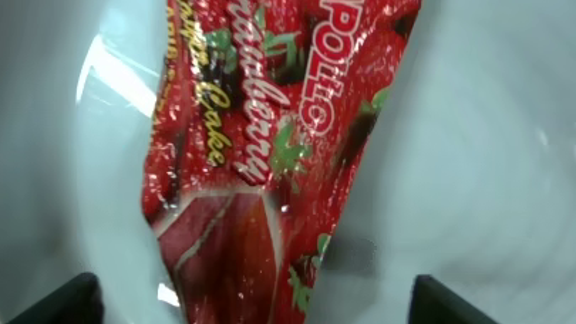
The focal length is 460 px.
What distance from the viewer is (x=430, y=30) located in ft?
0.32

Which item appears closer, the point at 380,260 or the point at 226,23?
the point at 226,23

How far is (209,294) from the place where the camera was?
99mm

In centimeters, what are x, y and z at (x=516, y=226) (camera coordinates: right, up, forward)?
(5.0, -1.4, 10.7)

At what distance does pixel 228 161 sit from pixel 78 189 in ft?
0.12

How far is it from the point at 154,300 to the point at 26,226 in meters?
0.04

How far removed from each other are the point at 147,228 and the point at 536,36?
0.10 meters

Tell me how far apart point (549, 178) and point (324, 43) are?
0.188 ft

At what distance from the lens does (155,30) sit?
0.319 feet

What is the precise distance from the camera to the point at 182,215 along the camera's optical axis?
9.8 cm

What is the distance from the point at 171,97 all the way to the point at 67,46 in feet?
0.08

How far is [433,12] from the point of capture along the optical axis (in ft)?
0.31

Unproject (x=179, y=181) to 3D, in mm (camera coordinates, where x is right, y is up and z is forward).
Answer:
(-23, -4, 96)

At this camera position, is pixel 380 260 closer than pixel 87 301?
No

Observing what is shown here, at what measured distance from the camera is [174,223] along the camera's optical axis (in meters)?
0.10

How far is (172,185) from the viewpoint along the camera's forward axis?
0.317 ft

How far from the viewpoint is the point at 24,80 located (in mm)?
91

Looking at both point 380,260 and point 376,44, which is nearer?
point 376,44

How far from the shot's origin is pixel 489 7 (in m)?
0.09

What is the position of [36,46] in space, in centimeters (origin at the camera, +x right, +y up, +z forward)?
(-5.2, 2.4, 9.0)

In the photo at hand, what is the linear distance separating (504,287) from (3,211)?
0.11 metres
